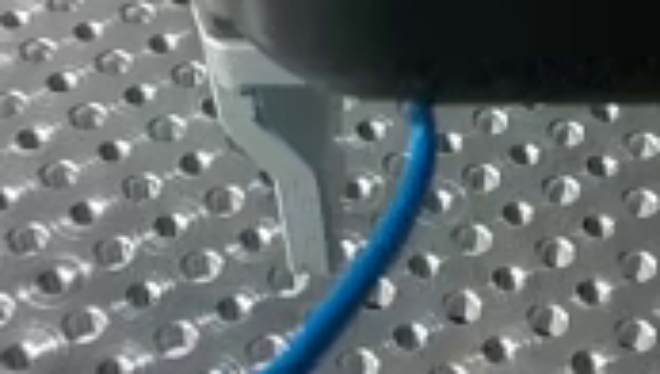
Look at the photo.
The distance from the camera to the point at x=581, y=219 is 278mm.
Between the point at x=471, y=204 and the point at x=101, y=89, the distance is 100mm.
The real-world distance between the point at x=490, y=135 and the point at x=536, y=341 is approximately 63mm.
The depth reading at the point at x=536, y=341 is 255mm.
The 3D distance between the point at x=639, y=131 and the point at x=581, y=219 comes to 36mm.
